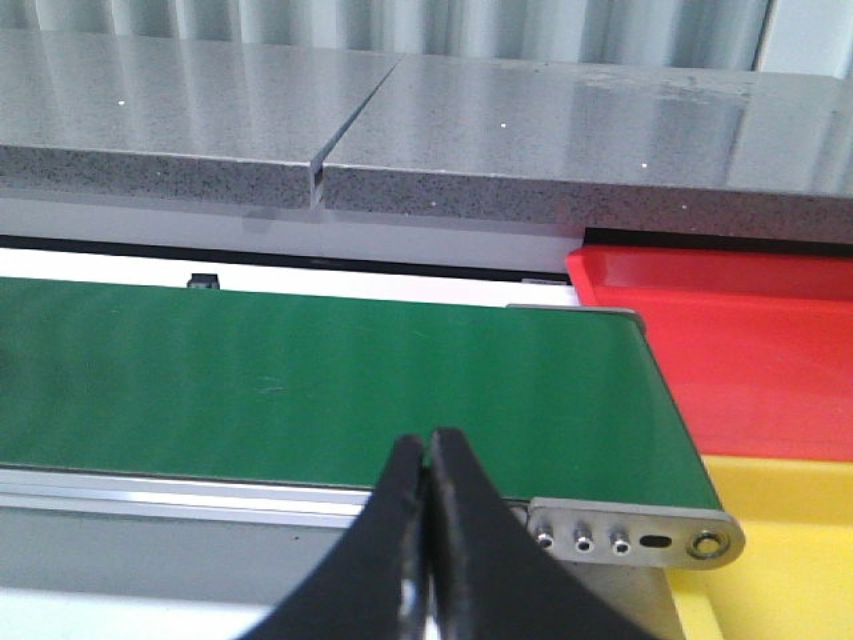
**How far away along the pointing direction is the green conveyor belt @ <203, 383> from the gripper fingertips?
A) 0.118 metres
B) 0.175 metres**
B

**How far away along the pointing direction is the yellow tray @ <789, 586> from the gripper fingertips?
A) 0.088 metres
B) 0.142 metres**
B

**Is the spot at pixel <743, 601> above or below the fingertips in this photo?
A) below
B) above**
A

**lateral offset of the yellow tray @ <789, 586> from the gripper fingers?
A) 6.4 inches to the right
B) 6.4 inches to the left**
A

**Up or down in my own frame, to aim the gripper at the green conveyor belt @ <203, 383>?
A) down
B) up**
A

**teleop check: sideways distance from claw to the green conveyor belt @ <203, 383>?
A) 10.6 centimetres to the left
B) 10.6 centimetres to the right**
A

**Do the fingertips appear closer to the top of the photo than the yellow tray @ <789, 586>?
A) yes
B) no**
A

